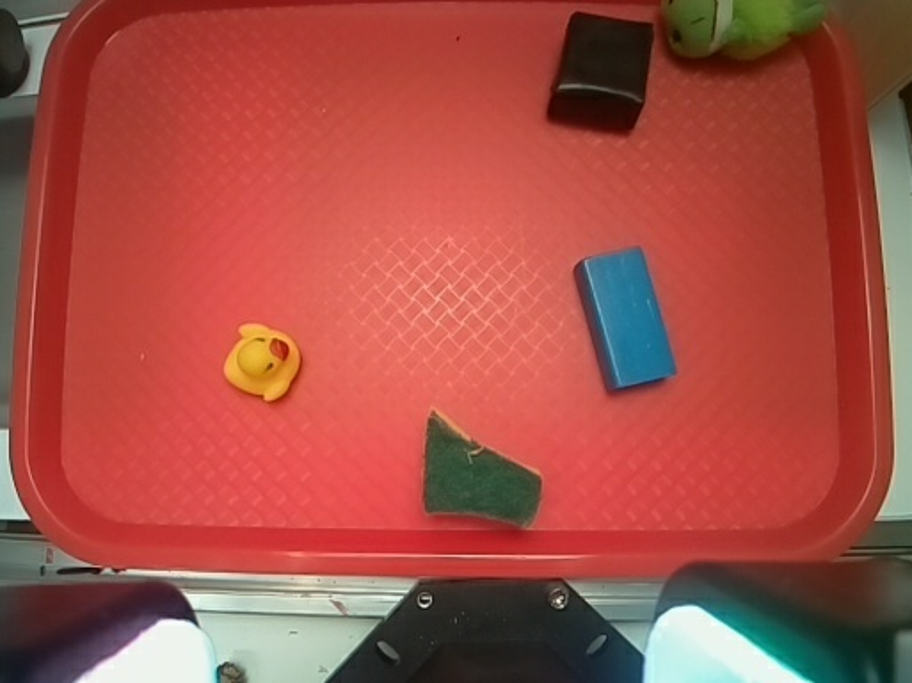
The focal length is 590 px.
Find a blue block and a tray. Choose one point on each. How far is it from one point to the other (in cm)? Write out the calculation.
Blue block: at (624, 319), depth ≈ 25.6 cm
Tray: at (50, 239), depth ≈ 27.6 cm
Offset across the image ≈ 27.3 cm
Depth offset = 27.6 − 25.6 = 2.0 cm
Total distance = √(offset across the image² + depth offset²) = √(27.3² + 2.0²) = 27.4 cm
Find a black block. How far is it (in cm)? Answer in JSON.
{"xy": [603, 68], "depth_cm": 26.0}
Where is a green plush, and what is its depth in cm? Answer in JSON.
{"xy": [735, 13], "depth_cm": 25.2}
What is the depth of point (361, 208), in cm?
27.9
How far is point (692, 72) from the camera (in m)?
0.277
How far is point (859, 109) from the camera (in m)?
0.262
